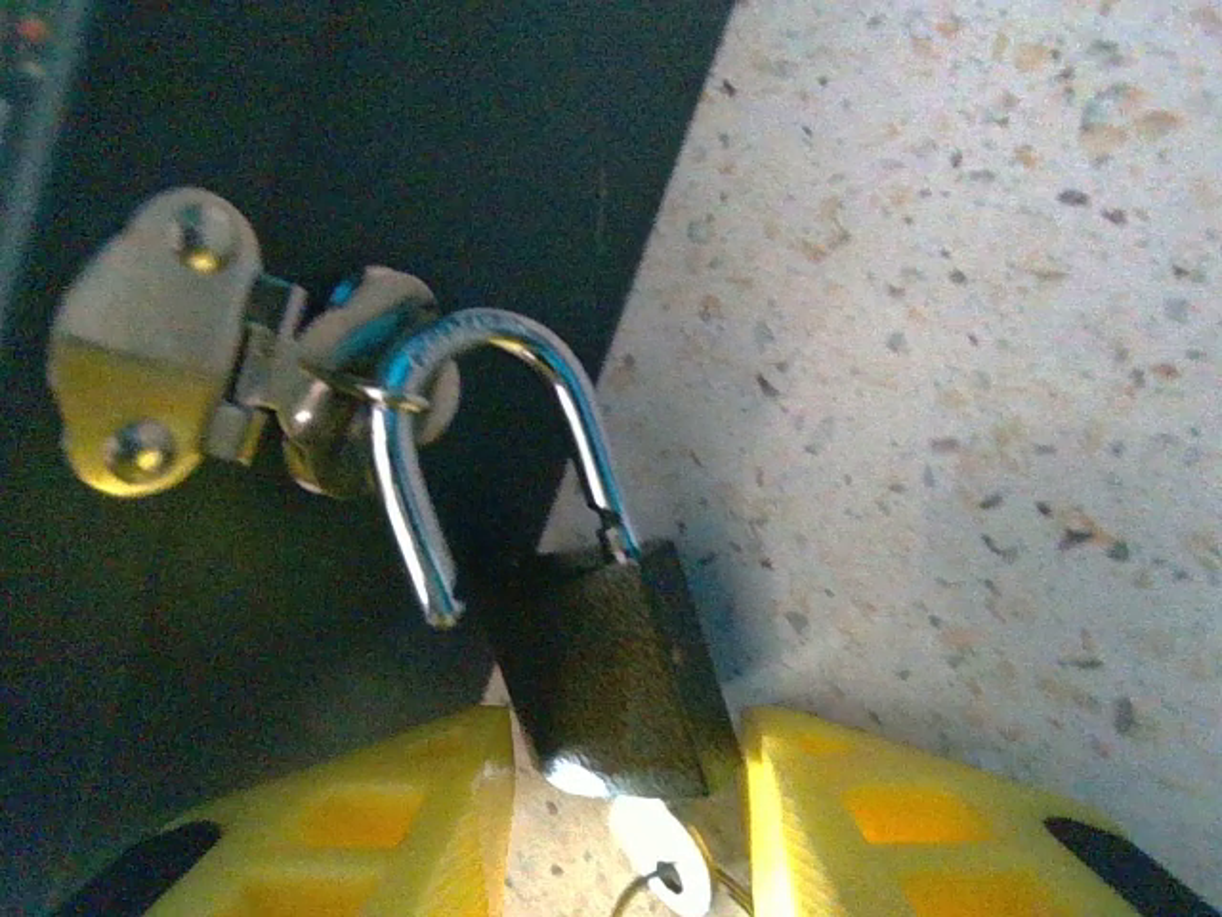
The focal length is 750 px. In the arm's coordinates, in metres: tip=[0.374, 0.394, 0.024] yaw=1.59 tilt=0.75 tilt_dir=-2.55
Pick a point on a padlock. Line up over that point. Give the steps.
Padlock: pixel (615, 665)
Spot straight below the gripper: (624, 743)
Error right in the image: about 0.002 m
Error up in the image: about 0.011 m
Image right, in the arm's axes = (cos(yaw), sin(yaw)) = (cos(1.59), sin(1.59)) = (-0.019, 1.000)
Image up, in the arm's axes = (-sin(yaw), cos(yaw)) = (-1.000, -0.019)
Move = error right * image right + error up * image up = 0.002 * (-0.019, 1.000) + 0.011 * (-1.000, -0.019) = (-0.011, 0.002) m
Target = tip + move = (0.374, 0.394) + (-0.011, 0.002) = (0.363, 0.396) m
Length of the move = sqrt((-0.011)^2 + 0.002^2) = 0.011 m
Lined up before moving (within 0.02 m)? 0.011 < 0.02, so yes
